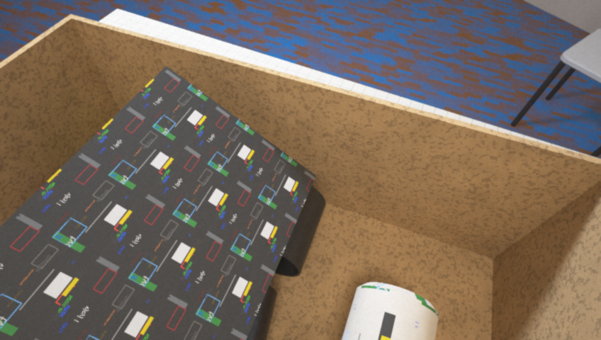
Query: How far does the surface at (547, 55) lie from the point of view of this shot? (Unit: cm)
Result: 234.0
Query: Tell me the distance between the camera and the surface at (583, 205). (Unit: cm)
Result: 32.9
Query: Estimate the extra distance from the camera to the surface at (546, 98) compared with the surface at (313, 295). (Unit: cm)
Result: 163.2
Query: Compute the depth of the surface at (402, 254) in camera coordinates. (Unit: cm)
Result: 47.6
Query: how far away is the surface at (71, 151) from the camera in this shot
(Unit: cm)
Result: 45.6
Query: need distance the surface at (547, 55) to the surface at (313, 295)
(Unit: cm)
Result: 271.4
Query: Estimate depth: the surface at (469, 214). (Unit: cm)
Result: 42.2
